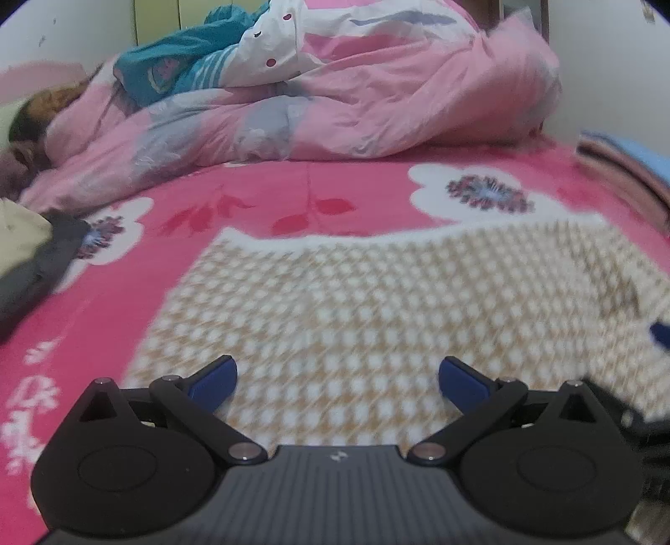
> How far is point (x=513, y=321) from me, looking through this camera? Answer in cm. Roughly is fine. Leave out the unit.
15
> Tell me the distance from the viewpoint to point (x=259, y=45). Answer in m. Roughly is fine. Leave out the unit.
0.53
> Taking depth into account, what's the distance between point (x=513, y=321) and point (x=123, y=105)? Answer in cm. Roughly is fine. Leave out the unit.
94
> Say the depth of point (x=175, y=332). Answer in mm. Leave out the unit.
163
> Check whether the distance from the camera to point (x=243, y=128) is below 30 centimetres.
No
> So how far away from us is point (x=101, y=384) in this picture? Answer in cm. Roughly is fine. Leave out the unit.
7
